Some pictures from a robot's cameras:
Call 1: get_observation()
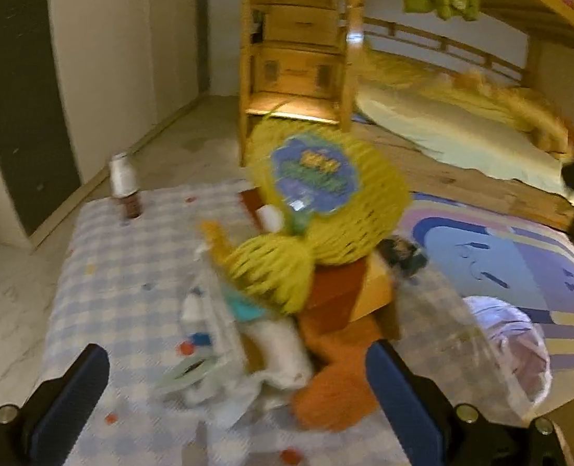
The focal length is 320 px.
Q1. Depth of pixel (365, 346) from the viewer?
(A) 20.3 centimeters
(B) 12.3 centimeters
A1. (A)

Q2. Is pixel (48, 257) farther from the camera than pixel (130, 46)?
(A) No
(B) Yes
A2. (A)

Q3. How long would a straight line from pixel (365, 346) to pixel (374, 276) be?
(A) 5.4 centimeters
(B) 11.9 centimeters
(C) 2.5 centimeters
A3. (A)

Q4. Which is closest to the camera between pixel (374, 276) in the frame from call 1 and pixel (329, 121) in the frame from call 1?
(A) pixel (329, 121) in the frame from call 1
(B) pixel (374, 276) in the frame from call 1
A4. (B)

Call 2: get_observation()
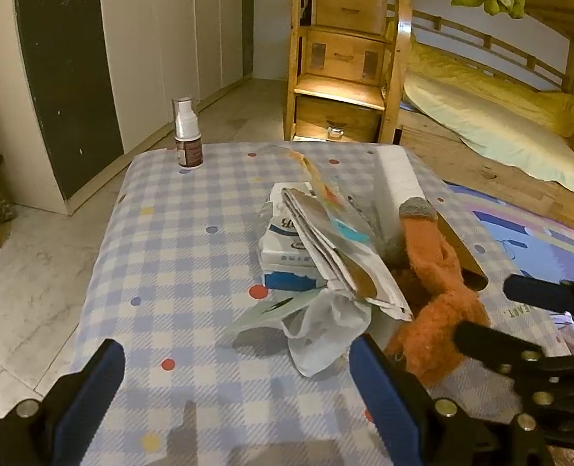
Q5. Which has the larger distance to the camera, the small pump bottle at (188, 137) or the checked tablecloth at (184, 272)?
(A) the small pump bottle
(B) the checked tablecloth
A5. (A)

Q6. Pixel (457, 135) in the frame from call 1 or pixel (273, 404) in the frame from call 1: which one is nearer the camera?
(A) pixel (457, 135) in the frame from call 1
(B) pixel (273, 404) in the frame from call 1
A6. (B)

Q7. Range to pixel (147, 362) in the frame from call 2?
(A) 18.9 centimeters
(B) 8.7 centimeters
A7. (A)

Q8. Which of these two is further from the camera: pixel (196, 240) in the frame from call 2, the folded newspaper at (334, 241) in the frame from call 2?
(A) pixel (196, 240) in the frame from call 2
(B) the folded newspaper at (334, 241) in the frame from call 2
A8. (A)

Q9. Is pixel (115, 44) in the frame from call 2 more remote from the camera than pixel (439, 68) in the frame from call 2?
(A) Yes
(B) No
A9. (B)

